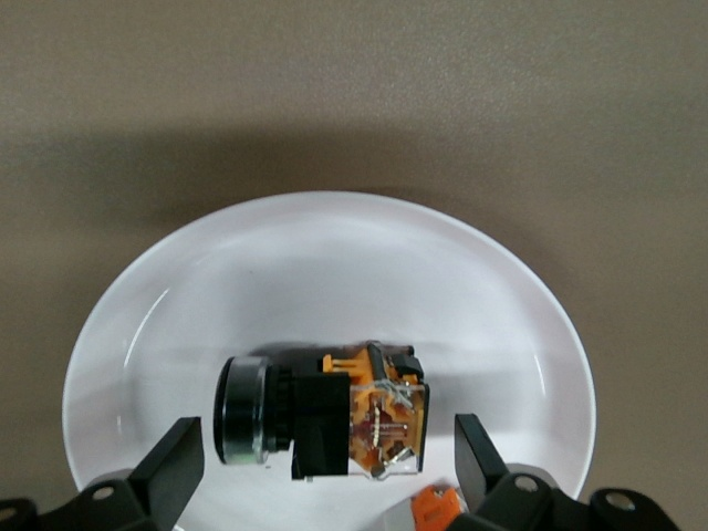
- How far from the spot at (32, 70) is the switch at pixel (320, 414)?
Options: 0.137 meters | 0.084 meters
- 0.137 meters
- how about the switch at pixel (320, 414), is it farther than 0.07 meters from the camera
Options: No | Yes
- Yes
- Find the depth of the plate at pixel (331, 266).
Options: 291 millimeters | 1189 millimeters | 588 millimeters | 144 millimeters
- 144 millimeters
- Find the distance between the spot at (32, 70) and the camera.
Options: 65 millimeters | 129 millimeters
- 129 millimeters
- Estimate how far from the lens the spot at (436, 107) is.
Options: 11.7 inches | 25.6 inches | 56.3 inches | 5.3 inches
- 5.3 inches
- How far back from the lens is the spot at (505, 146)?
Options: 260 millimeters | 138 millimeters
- 138 millimeters
